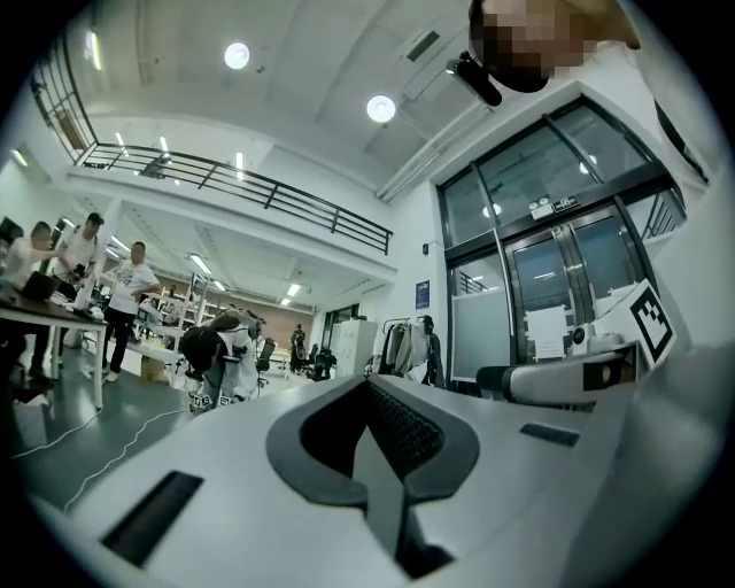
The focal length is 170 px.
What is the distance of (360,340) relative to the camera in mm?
3505

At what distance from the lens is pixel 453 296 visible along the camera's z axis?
275.8 cm

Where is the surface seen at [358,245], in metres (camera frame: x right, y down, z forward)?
(-0.128, -0.886, 3.278)

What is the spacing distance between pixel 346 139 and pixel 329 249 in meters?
3.40

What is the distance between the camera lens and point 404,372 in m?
2.21

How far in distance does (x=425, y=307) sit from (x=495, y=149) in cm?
333.3

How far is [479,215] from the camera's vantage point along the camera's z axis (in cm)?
262.3

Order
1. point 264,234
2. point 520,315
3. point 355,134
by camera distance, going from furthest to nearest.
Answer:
point 355,134 → point 264,234 → point 520,315

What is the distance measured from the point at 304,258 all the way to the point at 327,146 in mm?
3122

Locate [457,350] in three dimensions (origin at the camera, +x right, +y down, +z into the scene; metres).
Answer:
(1.428, 0.927, 2.446)

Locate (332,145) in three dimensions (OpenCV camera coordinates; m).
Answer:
(-0.841, -3.730, 3.644)

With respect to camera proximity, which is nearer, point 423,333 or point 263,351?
point 423,333

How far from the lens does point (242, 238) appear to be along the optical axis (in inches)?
96.31

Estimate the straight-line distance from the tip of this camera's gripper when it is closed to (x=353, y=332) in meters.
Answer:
3.72

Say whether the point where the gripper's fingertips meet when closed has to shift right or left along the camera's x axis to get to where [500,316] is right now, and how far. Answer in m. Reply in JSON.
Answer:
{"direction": "right", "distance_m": 1.813}

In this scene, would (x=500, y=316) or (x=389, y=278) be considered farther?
(x=389, y=278)

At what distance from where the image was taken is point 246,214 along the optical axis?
7.524 ft

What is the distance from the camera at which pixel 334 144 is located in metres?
3.68

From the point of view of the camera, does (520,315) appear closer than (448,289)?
Yes

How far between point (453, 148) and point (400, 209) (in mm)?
1857

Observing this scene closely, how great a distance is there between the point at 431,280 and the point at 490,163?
2.62m

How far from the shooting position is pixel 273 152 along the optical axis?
3.09 meters

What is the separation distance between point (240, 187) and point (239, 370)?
321.4 centimetres

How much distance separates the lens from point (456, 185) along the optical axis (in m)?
3.18

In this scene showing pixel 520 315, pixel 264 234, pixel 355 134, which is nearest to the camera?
pixel 520 315

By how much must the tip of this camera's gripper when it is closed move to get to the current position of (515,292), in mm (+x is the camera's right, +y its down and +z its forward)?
(1936, -40, 1752)

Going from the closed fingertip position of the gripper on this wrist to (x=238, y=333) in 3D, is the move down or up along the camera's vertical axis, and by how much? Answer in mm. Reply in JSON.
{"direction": "down", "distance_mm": 231}
